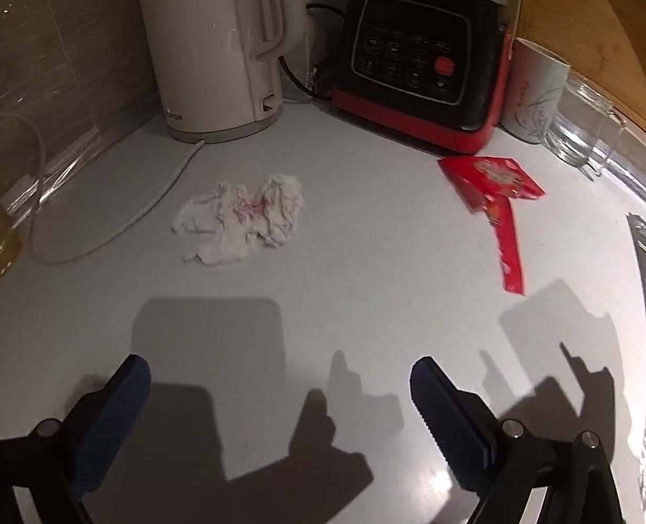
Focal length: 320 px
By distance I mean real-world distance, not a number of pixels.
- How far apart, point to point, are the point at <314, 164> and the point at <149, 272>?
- around 181 millimetres
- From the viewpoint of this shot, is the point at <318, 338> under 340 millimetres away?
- yes
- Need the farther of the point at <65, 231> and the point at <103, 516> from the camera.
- the point at <65, 231>
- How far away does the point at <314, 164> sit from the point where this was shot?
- around 303 millimetres
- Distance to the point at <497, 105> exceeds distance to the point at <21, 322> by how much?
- around 115 millimetres
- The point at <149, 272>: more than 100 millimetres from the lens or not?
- yes
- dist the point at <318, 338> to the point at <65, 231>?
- around 268 millimetres
